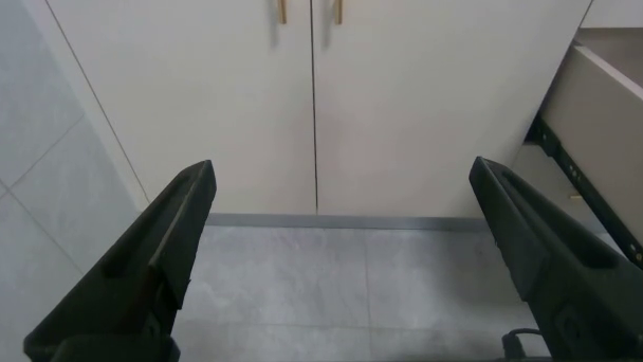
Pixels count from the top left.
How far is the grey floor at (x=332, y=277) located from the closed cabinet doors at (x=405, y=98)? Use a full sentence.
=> From the grey floor at (x=332, y=277) to the closed cabinet doors at (x=405, y=98) it is 47.2 cm.
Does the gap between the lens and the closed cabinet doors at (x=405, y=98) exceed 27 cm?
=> Yes
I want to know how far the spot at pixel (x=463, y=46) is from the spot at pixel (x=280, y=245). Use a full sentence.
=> The segment joining the spot at pixel (x=463, y=46) and the spot at pixel (x=280, y=245) has a length of 64.1 cm.
